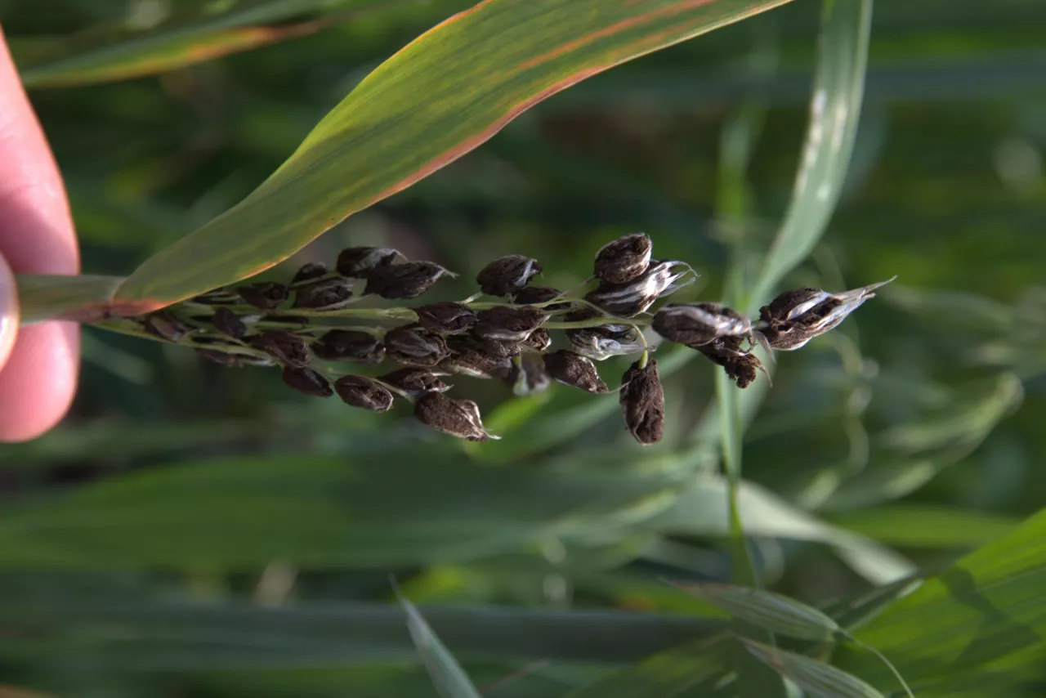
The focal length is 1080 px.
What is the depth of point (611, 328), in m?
0.115
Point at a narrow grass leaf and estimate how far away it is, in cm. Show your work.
Position in the image: (774, 525)
Edges: (676, 500), (914, 566)
Apparent size = sqrt((914 - 676)^2 + (566 - 500)^2) = 247 px
Actual size ≈ 4.3 cm
Distance = focal length * actual size / apparent size = 1080 * 4.3 / 247 = 18.8 cm
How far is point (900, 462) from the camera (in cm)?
21.7
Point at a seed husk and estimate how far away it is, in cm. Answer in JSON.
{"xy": [404, 279], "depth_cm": 12.0}
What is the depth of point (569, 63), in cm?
11.5
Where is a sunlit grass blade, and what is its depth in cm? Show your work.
Position in the image: (160, 55)
Edges: (25, 79), (333, 20)
Apparent size = sqrt((333 - 25)^2 + (79 - 20)^2) = 314 px
Actual size ≈ 4.8 cm
Distance = focal length * actual size / apparent size = 1080 * 4.8 / 314 = 16.5 cm
